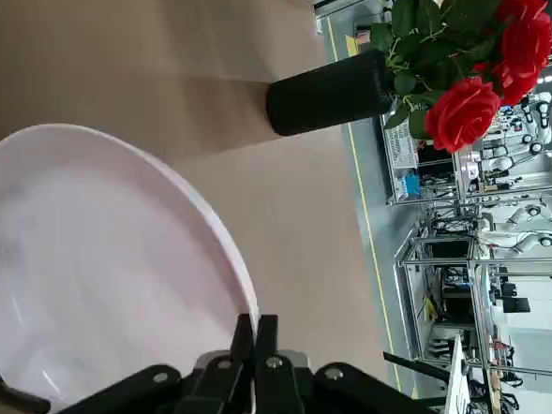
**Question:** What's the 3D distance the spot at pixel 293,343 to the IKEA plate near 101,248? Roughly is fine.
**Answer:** 478 millimeters

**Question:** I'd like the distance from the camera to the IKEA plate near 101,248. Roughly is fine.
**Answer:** 182 millimeters

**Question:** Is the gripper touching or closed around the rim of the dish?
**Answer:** Yes, the gripper's fingers are at the rim of the dish.

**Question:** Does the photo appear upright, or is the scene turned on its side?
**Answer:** Turned on its side

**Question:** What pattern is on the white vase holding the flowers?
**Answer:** The vase is black and plain

